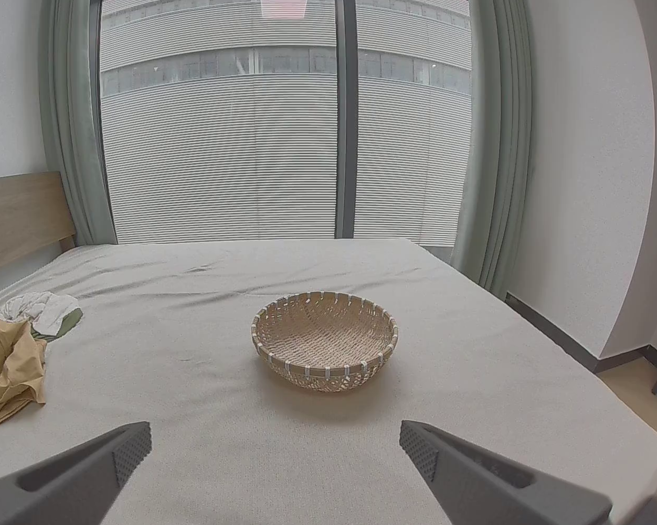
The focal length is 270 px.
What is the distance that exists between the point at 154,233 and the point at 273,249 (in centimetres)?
78.6

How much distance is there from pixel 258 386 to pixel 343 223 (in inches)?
45.89

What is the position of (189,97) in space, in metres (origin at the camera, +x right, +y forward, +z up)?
(-0.715, 1.240, 0.924)

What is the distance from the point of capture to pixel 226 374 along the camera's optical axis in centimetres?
44.4

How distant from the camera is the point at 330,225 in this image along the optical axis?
160.1 cm

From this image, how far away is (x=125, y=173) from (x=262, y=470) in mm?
1662

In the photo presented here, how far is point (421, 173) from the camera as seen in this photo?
4.865 ft

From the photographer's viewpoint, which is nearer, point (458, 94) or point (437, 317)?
point (437, 317)

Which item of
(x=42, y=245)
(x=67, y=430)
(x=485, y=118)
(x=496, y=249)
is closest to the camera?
(x=67, y=430)

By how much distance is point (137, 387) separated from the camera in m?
0.38

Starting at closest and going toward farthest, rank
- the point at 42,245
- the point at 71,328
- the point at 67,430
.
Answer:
1. the point at 67,430
2. the point at 71,328
3. the point at 42,245

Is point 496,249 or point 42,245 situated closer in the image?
point 42,245

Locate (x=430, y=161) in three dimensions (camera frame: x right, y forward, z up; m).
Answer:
(0.576, 1.468, 0.560)

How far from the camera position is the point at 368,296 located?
0.80 metres

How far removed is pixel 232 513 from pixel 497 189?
1779 millimetres

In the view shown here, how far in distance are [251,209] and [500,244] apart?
1481mm

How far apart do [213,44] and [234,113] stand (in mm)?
427

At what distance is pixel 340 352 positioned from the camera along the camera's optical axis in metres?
0.54

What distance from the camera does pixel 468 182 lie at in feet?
4.77

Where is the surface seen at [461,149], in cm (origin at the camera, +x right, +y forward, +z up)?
(77.2, 146.8, 64.2)

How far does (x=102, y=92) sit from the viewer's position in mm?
1097

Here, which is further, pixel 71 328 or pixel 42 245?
pixel 42 245

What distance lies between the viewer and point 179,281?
0.82m
